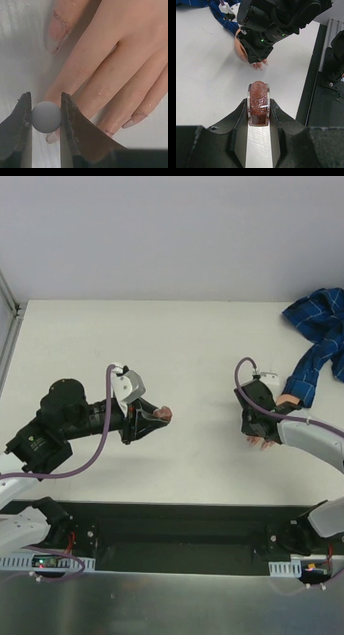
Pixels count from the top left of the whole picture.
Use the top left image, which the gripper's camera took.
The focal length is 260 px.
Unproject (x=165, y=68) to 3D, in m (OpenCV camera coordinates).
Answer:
(0.048, -0.009, 0.161)

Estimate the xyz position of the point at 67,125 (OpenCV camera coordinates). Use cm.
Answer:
(-0.6, 1.6, 9.8)

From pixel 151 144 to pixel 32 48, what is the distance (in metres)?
0.113

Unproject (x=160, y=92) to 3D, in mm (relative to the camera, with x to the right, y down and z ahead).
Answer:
(47, 5, 169)

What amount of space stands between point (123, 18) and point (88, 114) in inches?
2.48

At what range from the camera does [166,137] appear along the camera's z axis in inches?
7.89

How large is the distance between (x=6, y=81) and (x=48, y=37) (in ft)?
0.138

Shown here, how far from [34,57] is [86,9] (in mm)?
45

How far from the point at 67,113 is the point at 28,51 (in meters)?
0.072

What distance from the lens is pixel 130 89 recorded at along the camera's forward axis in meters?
0.162

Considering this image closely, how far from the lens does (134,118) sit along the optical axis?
0.181 m

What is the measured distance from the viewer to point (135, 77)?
0.157 metres

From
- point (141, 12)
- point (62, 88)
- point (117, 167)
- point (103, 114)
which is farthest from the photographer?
point (103, 114)

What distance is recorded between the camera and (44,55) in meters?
0.169

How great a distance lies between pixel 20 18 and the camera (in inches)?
6.27

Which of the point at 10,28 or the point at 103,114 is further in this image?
the point at 103,114

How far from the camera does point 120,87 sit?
0.510 ft

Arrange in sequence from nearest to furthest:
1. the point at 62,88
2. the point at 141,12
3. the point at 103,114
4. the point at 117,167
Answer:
the point at 117,167 < the point at 141,12 < the point at 62,88 < the point at 103,114

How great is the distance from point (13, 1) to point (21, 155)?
11.7cm

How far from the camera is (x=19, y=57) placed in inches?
6.56

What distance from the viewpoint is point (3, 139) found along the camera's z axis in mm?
82

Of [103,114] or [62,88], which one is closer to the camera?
[62,88]

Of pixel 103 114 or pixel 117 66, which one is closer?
pixel 117 66
